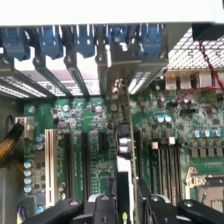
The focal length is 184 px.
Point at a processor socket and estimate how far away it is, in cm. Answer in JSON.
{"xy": [216, 187], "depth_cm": 22.2}
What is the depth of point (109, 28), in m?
0.115
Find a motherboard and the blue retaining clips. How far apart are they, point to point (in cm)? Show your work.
Motherboard: at (84, 121), depth ~ 22.5 cm
Blue retaining clips: at (51, 39), depth ~ 10.6 cm
Gap in the image plane ~ 5.2 cm
Depth gap = 22.5 - 10.6 = 11.9 cm
Distance = sqrt(gap in the image plane**2 + depth gap**2) = sqrt(5.2**2 + 11.9**2) = 13.0 cm
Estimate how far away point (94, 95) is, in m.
0.224
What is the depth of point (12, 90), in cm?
17.1
